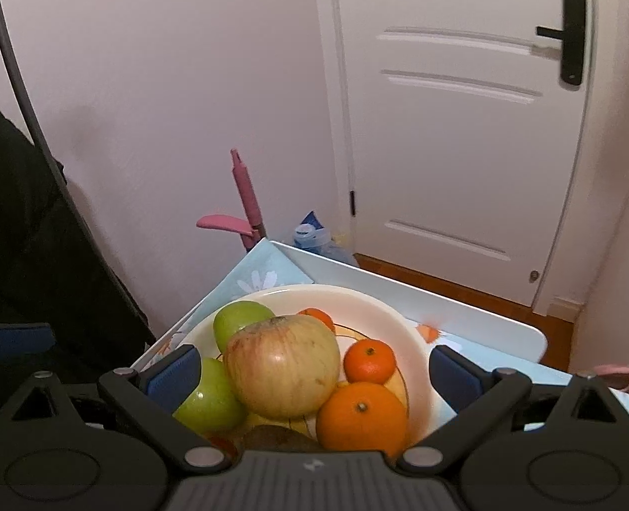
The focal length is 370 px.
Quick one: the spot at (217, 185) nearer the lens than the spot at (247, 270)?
no
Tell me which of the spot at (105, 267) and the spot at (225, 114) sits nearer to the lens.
spot at (105, 267)
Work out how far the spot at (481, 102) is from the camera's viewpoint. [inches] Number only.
36.3
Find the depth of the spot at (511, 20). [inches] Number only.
28.6
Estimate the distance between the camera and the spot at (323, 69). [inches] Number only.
44.1
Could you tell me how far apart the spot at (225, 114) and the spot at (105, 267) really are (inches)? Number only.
21.0
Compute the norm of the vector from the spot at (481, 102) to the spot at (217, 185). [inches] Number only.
30.2
